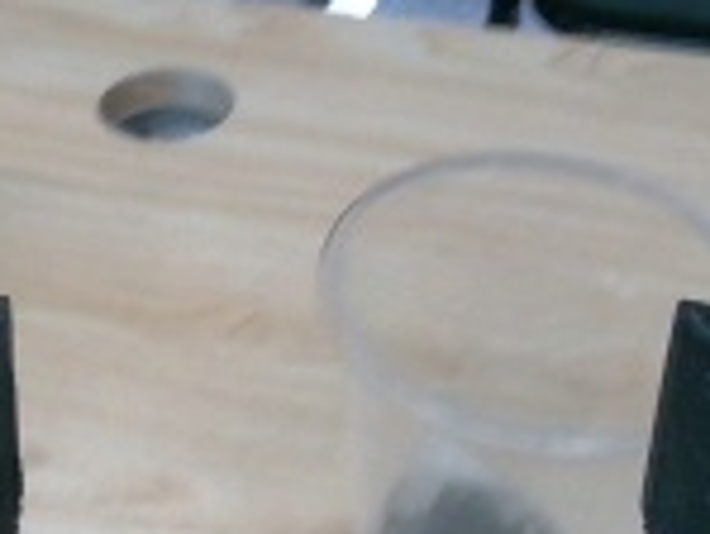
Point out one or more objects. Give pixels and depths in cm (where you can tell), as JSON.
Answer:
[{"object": "clear plastic cup", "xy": [526, 412]}, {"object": "table", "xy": [178, 350], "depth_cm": 28.5}]

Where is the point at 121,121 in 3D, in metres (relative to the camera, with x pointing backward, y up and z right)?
(-0.393, 0.056, -0.090)

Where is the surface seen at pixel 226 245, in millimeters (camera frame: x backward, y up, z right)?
(-321, 6, -40)

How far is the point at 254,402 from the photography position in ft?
0.894

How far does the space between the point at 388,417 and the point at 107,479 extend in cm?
11.7

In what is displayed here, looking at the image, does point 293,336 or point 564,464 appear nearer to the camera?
point 564,464

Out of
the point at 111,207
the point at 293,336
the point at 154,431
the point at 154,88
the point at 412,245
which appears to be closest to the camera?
the point at 412,245

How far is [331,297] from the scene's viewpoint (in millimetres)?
170

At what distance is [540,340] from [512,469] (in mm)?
65

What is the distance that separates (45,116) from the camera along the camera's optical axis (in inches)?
14.71

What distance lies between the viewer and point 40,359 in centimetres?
28.0

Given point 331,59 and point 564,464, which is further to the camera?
point 331,59

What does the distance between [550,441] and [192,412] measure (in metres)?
0.144

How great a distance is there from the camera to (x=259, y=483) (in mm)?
253

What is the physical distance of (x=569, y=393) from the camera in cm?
21.3

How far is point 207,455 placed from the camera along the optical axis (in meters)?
0.258

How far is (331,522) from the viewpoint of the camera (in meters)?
0.245

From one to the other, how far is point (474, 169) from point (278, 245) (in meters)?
0.139
